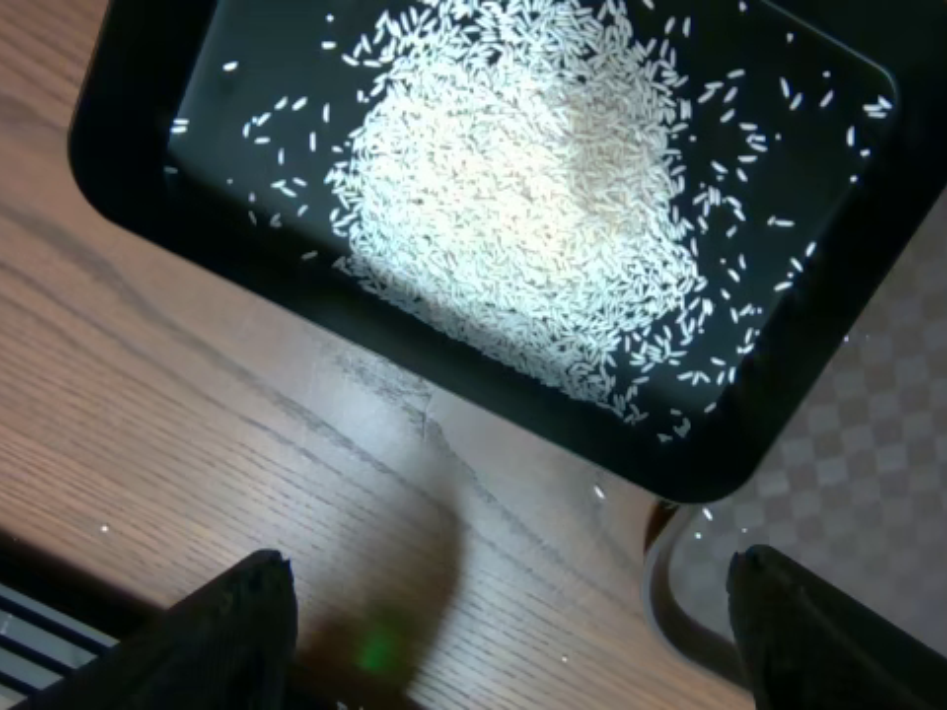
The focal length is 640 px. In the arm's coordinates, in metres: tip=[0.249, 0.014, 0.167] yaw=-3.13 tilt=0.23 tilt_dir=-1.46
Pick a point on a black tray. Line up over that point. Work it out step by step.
Black tray: at (910, 46)
Where the gripper would land: (514, 342)
Gap right in the picture ≈ 0.136 m
Gap up in the picture ≈ 0.110 m
Picture right, in the arm's axes = (cos(yaw), sin(yaw)) = (cos(-3.13), sin(-3.13)) = (-1.000, -0.012)
Picture up, in the arm's axes = (-sin(yaw), cos(yaw)) = (0.012, -1.000)
Move = gap right × picture right + gap up × picture up = 0.136 × (-1.000, -0.012) + 0.110 × (0.012, -1.000) = (-0.135, -0.112) m
Goal = tip + move = (0.249, 0.014) + (-0.135, -0.112) = (0.114, -0.098) m
Distance to move = √((-0.135)² + (-0.112)²) = 0.175 m
Lined up to begin with (within 0.02 m)? 0.175 ≥ 0.02, so no
